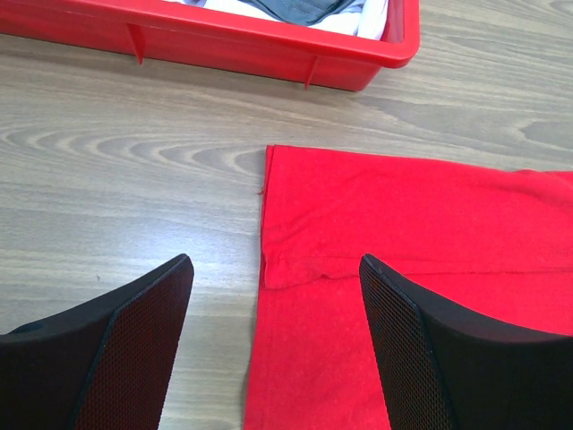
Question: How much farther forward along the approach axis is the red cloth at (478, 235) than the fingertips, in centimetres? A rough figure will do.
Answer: 12 centimetres

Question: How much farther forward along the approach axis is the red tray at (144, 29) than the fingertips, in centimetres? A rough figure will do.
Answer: 20 centimetres

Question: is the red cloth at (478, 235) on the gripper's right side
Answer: yes

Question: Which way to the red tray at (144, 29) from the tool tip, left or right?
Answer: left

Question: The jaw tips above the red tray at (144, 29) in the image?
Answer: no

